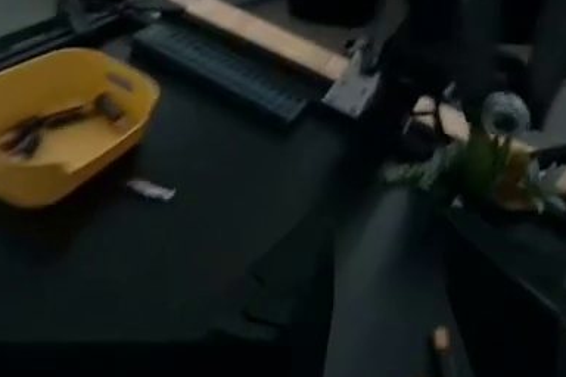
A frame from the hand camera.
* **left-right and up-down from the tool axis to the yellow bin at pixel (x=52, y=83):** Left by 282 millimetres, down by 42 millimetres.
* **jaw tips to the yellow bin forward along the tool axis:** 337 millimetres.
